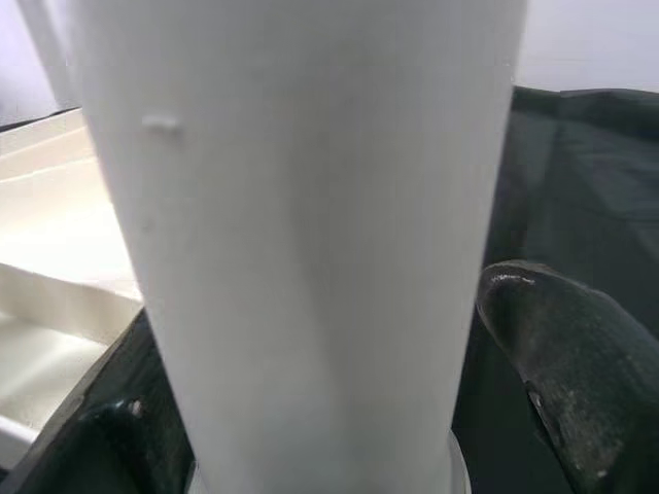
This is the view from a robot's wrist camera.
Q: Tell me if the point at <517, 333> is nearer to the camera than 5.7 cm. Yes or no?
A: no
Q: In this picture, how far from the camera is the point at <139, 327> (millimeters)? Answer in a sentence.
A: The point at <139, 327> is at a depth of 69 mm.
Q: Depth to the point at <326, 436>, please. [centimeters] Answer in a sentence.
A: The point at <326, 436> sits 5.8 cm from the camera.
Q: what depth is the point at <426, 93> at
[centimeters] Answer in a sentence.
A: Measured from the camera, the point at <426, 93> is 4.8 cm away.
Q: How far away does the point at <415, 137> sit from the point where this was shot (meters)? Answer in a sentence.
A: From where the picture was taken, the point at <415, 137> is about 0.049 m away.
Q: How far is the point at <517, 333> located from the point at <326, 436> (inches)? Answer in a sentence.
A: A straight line from the point at <517, 333> to the point at <326, 436> would be 1.7 in long.
